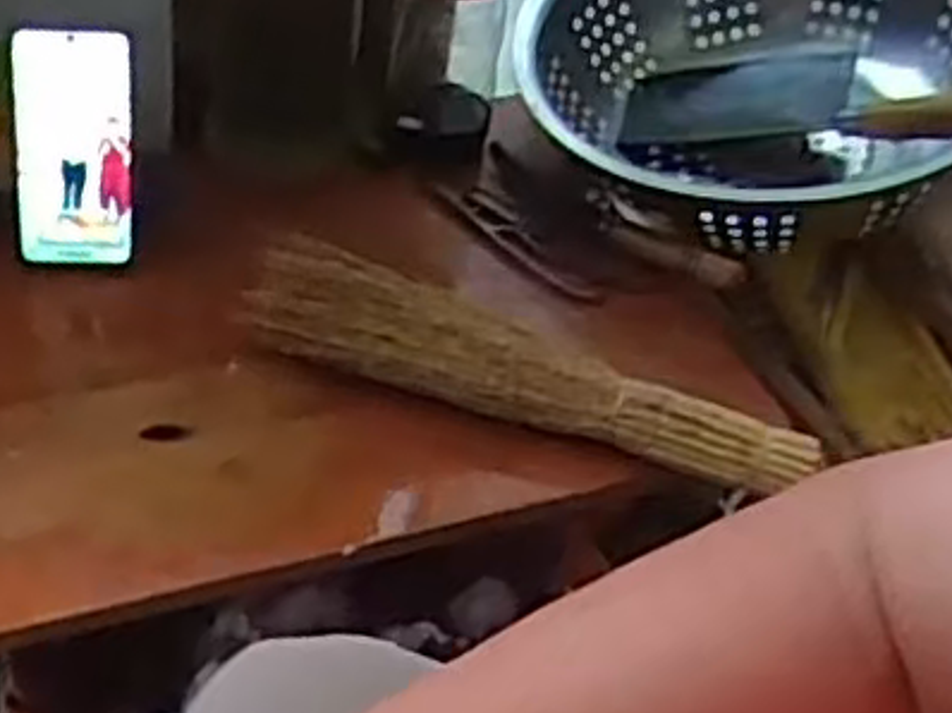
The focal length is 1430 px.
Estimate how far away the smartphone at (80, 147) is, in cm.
90.1
